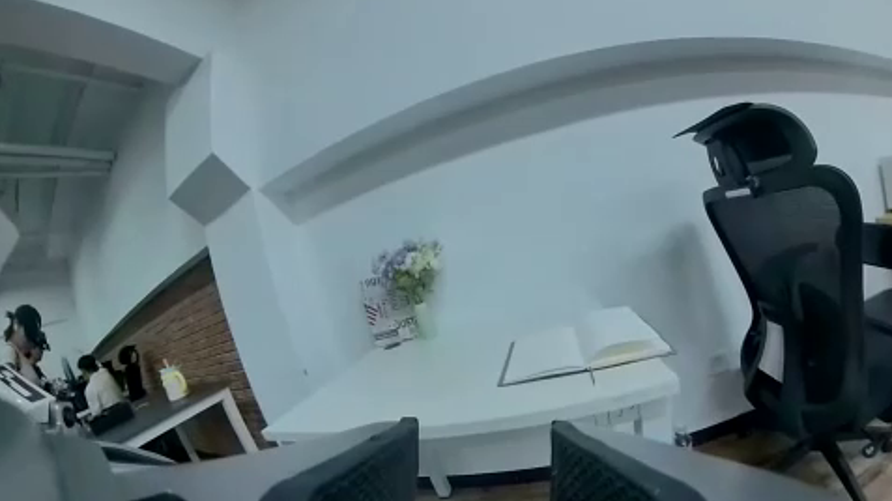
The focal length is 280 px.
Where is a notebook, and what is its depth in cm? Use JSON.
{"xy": [614, 337], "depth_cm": 48.0}
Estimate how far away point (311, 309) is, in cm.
105.3
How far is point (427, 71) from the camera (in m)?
0.747
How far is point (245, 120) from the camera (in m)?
0.863
